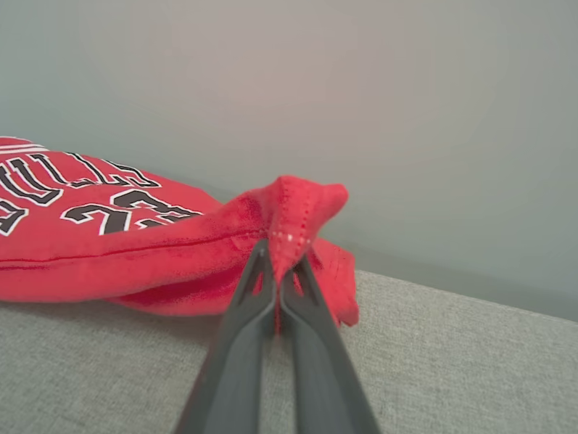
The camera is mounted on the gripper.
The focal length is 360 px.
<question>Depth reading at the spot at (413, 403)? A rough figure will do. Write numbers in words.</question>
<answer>one hundred fifty-seven millimetres</answer>
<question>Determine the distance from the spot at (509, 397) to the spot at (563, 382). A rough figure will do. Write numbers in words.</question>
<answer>thirty-four millimetres</answer>
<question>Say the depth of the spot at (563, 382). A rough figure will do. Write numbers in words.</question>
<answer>one hundred seventy-five millimetres</answer>
